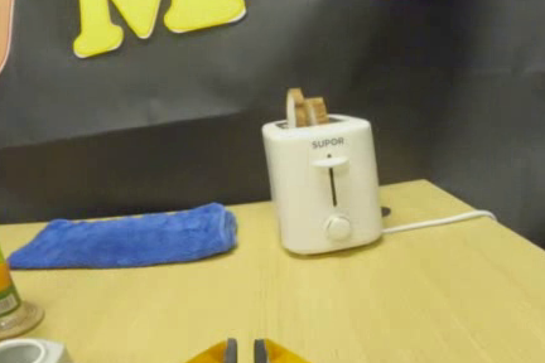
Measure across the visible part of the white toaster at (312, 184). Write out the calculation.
True span ≈ 12.1 cm
Opposite edges: (272, 190), (376, 177)
Span in pixels = sqrt((376 - 272)^2 + (190 - 177)^2) = 105 px
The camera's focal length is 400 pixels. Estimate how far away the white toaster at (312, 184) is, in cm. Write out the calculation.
Distance from the camera = focal length * true span / span in pixels = 400 * 12.1 / 105 = 46.1 cm
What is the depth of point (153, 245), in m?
0.538
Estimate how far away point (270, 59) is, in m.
0.643
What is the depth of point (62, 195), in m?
0.757
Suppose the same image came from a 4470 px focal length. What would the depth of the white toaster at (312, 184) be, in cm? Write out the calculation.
Distance from the camera = focal length * true span / span in pixels = 4470 * 12.1 / 105 = 515.1 cm
